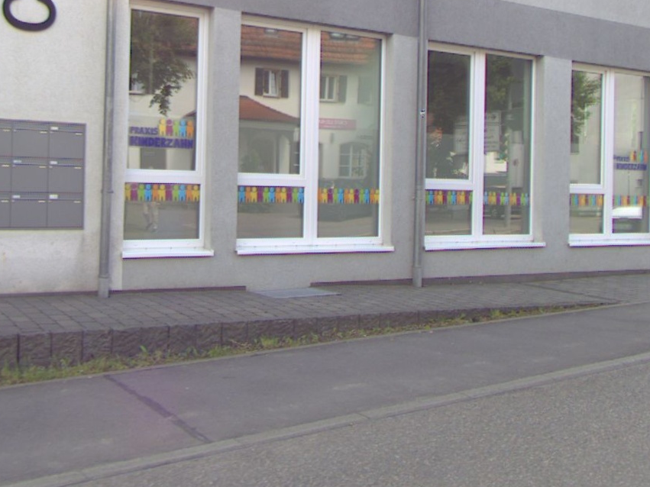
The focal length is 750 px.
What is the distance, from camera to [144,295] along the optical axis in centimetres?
763

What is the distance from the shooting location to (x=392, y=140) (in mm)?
9910

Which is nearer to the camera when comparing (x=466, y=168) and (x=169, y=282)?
(x=169, y=282)

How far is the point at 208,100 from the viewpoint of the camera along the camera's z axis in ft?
26.8

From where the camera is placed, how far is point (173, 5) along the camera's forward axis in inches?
312

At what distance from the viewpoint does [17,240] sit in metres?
6.94

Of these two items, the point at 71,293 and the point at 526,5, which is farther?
the point at 526,5

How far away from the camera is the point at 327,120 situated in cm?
1036

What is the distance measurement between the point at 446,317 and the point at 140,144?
3621 millimetres

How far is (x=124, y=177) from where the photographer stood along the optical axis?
7.69 m

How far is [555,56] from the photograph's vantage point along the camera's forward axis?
11740 mm

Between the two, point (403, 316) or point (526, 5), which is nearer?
point (403, 316)

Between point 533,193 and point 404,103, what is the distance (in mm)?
2794

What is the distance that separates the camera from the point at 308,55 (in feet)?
29.9

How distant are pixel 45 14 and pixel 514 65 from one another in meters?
7.68

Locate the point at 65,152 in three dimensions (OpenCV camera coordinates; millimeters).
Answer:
(-2567, -854, 7136)

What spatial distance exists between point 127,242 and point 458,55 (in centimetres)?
640

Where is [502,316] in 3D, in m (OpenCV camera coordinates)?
(1.78, 0.71, 8.46)

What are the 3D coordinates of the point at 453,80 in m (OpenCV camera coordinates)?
(2.12, -2.68, 13.32)

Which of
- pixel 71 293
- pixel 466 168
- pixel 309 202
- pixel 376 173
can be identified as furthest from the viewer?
pixel 466 168

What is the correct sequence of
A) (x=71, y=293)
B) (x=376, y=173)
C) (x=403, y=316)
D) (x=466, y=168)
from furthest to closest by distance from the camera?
(x=466, y=168), (x=376, y=173), (x=403, y=316), (x=71, y=293)

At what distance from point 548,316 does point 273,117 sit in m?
4.53

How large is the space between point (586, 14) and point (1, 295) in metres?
9.55
